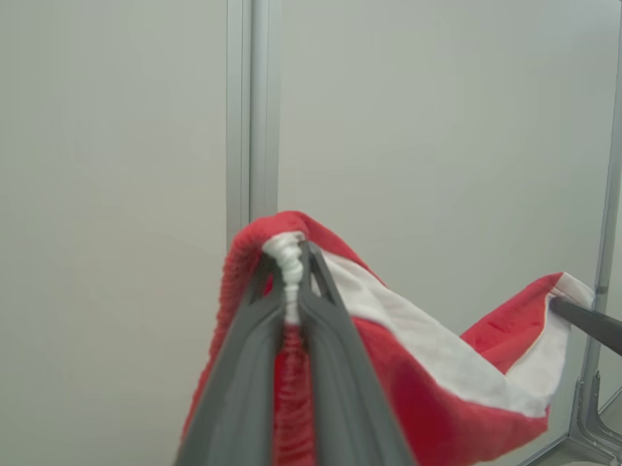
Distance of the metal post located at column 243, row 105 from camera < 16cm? no
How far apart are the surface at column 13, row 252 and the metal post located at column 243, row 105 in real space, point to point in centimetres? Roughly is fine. 26cm
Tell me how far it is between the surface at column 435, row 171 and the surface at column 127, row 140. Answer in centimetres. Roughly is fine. 43cm
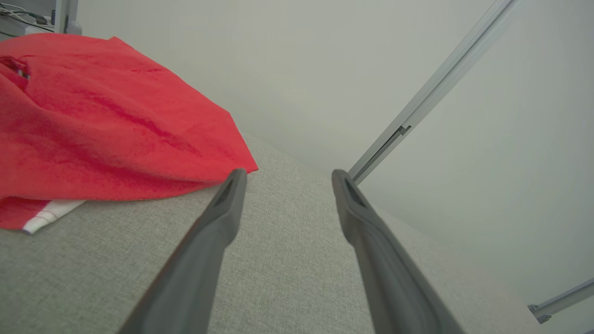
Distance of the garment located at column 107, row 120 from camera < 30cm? yes
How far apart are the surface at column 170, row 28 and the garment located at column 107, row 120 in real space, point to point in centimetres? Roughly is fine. 57cm
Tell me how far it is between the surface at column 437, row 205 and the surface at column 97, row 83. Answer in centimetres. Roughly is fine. 90cm
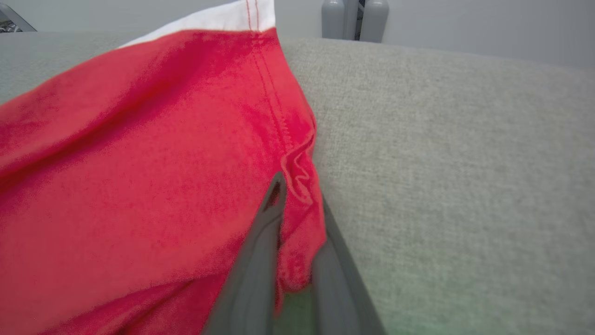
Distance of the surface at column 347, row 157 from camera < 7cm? no
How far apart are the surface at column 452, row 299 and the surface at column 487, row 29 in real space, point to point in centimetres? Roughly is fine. 42cm
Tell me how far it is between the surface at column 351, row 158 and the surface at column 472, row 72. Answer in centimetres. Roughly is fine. 11cm
